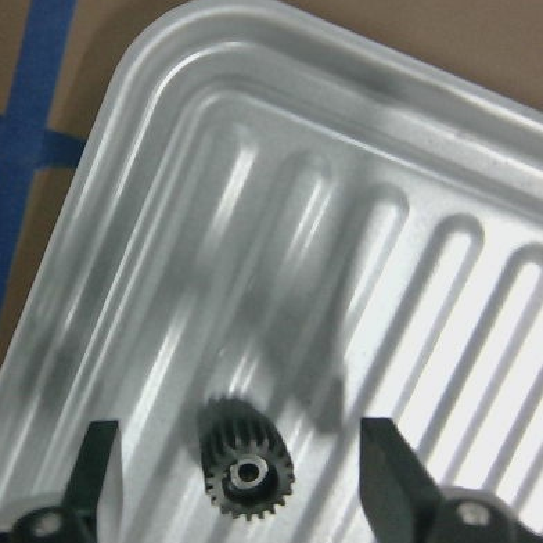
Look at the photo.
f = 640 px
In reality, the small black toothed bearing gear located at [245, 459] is 0.8 inches wide.
